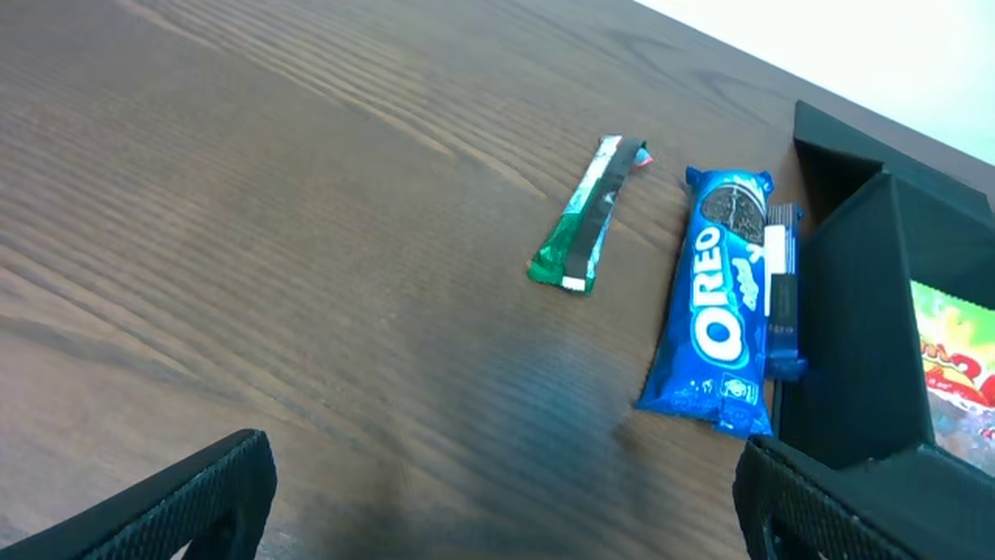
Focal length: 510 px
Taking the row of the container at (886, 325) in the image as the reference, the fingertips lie below it.
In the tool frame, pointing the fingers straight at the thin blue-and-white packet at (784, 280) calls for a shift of 15.7 centimetres to the right and 5.0 centimetres down.
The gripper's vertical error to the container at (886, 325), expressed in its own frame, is 4.4 centimetres down.
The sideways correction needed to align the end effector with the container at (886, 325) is 17.3 centimetres to the right.
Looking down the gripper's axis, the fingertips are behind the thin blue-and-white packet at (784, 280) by 18.0 centimetres.
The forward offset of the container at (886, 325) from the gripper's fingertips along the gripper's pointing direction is 12.2 centimetres.
